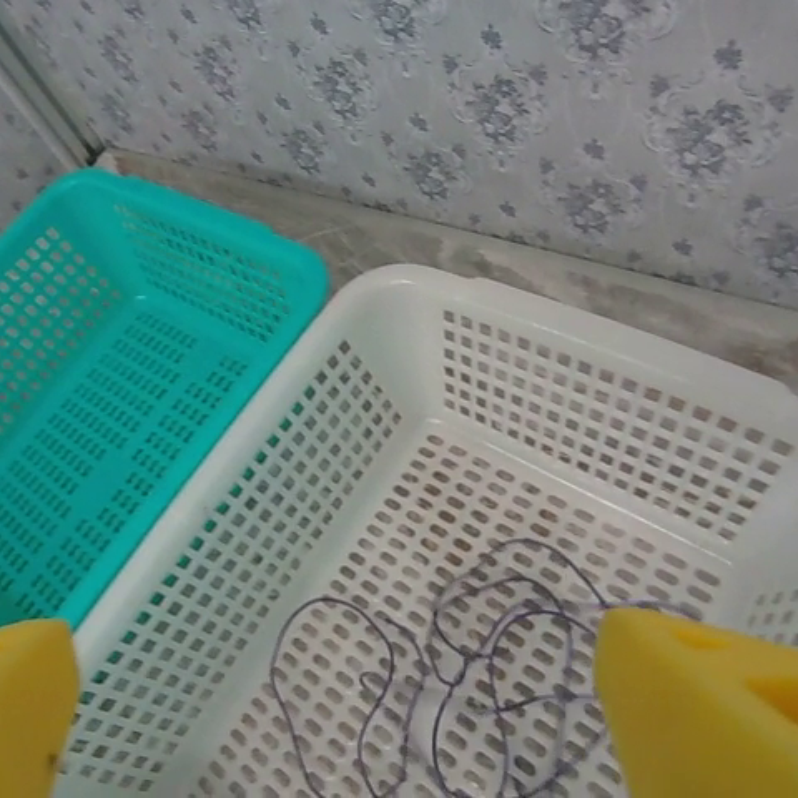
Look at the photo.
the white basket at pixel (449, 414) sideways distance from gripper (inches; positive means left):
-2.8
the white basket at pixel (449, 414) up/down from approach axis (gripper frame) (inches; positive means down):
4.0
